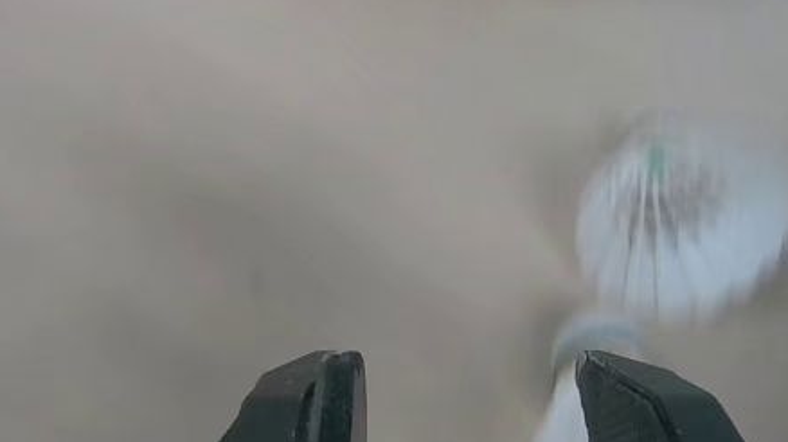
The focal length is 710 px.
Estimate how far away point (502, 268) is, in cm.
21.1
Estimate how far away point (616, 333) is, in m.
0.203
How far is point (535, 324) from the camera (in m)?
0.201
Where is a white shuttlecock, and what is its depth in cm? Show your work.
Pixel: (684, 218)
Edges: (586, 187), (775, 268)
Apparent size = sqrt((775 - 586)^2 + (268 - 187)^2) = 206 px
Physical size: about 6.4 cm
Depth = focal length * physical size / apparent size = 710 * 6.4 / 206 = 22.1 cm
